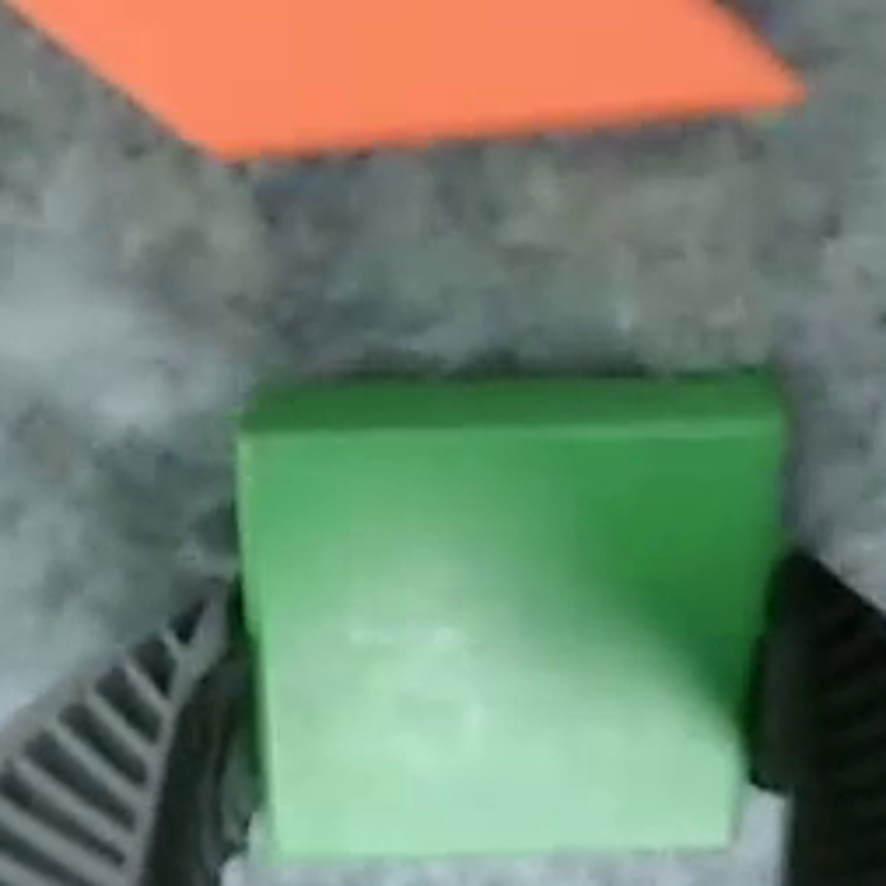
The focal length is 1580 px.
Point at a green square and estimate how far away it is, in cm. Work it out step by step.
Location: (506, 576)
Edge pixels: (248, 622), (759, 613)
Span in the image = √((759 − 248)² + (622 − 613)²) = 511 px
Actual span ≈ 3.6 cm
Depth = focal length × actual span ÷ span in the image = 1580 × 3.6 ÷ 511 = 11.1 cm
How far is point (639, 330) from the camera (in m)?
0.108
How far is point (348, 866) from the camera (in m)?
0.127
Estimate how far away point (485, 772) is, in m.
0.116
